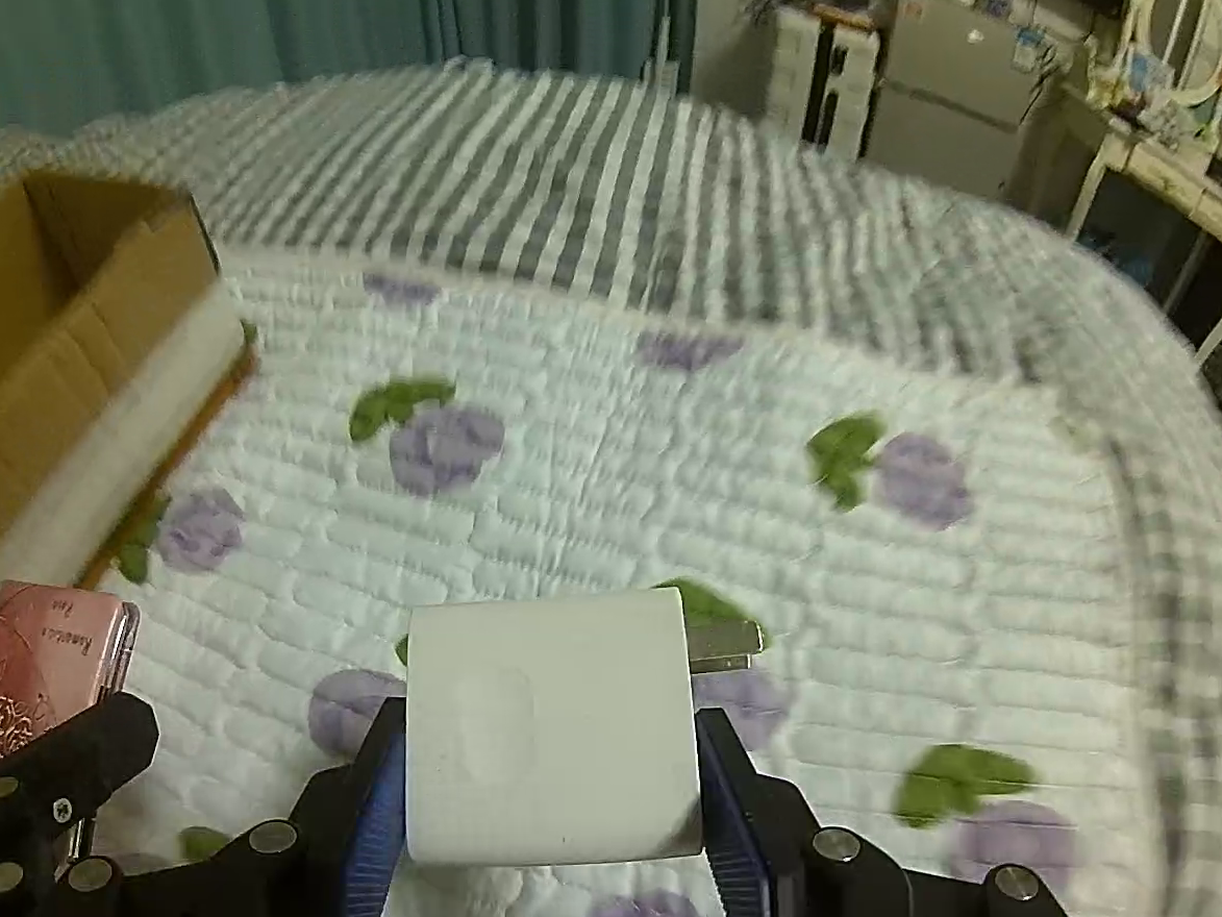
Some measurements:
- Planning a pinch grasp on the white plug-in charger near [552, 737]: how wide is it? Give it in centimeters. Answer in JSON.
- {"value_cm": 4.6}
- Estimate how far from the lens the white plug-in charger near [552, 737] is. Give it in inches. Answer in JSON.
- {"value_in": 3.9}
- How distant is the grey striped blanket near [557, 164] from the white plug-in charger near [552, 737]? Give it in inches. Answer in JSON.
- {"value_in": 13.3}
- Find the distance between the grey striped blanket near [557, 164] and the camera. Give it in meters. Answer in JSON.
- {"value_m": 0.324}
